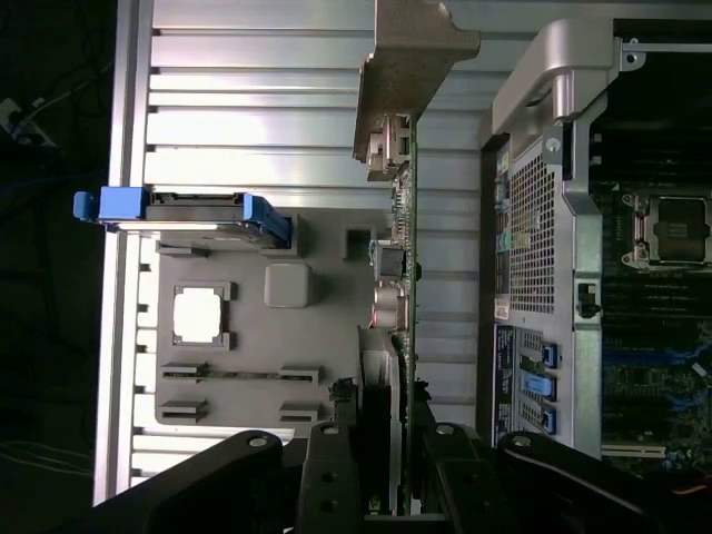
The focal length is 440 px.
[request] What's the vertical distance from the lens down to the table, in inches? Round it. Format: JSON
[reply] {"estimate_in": 16}
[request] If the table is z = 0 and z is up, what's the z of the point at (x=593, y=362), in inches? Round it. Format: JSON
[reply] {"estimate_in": 6}
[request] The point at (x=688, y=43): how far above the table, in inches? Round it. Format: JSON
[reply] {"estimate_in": 6}
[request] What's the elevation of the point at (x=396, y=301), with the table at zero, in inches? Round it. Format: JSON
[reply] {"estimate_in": 11}
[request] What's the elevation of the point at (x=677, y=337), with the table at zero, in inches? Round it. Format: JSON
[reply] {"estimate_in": 0}
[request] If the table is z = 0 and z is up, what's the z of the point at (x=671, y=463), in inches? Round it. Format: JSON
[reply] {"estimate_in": 0}
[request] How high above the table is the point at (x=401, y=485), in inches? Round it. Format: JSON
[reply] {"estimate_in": 11}
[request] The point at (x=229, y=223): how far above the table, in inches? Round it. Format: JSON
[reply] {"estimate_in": 6}
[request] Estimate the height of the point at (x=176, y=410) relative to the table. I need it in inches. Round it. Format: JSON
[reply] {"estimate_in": 1}
